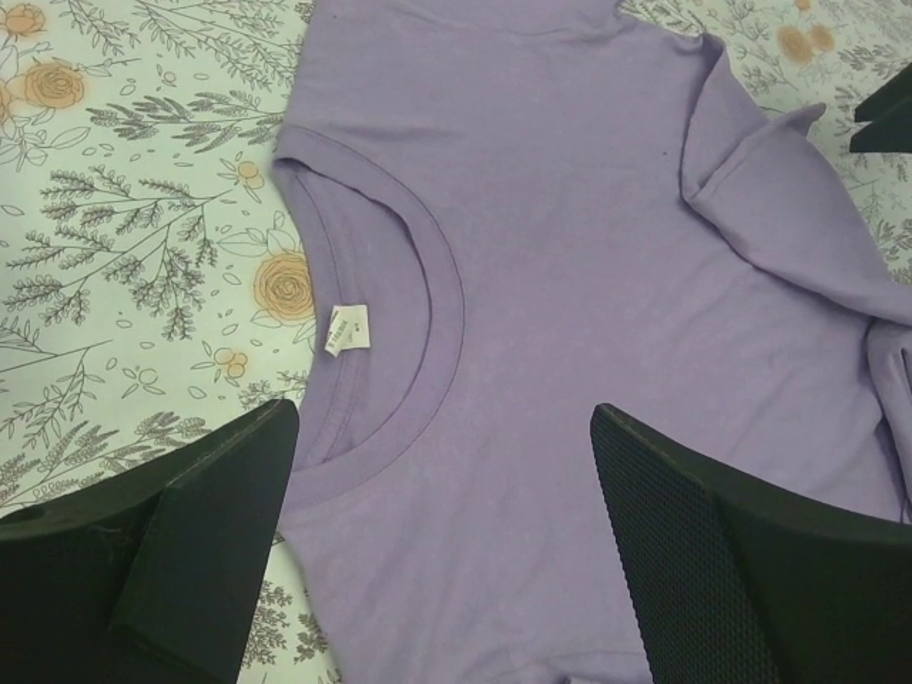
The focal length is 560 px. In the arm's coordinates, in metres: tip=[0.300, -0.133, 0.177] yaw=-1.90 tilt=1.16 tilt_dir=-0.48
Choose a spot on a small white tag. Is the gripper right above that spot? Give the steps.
Small white tag: pixel (349, 331)
Spot straight below the gripper: (343, 453)
Error right in the image ≈ 0.000 m
Error up in the image ≈ 0.065 m
Image right, in the arm's axes = (cos(yaw), sin(yaw)) = (cos(-1.90), sin(-1.90)) = (-0.323, -0.946)
Image up, in the arm's axes = (-sin(yaw), cos(yaw)) = (0.946, -0.323)
Move = error right * image right + error up * image up = 0.000 * (-0.323, -0.946) + 0.065 * (0.946, -0.323) = (0.061, -0.021) m
Target = tip + move = (0.300, -0.133) + (0.061, -0.021) = (0.361, -0.154) m
Length of the move = sqrt(0.061^2 + (-0.021)^2) = 0.065 m
Lined up (within 0.02 m)? 0.065 >= 0.02, so no
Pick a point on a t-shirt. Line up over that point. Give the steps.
T-shirt: pixel (567, 221)
Spot straight below the gripper: (343, 453)
Error right in the image ≈ 0.140 m
Error up in the image ≈ 0.156 m
Image right, in the arm's axes = (cos(yaw), sin(yaw)) = (cos(-1.90), sin(-1.90)) = (-0.323, -0.946)
Image up, in the arm's axes = (-sin(yaw), cos(yaw)) = (0.946, -0.323)
Move = error right * image right + error up * image up = 0.140 * (-0.323, -0.946) + 0.156 * (0.946, -0.323) = (0.102, -0.183) m
Target = tip + move = (0.300, -0.133) + (0.102, -0.183) = (0.402, -0.316) m
Length of the move = sqrt(0.102^2 + (-0.183)^2) = 0.210 m
Already lined up (within 0.02 m)? 0.210 >= 0.02, so no
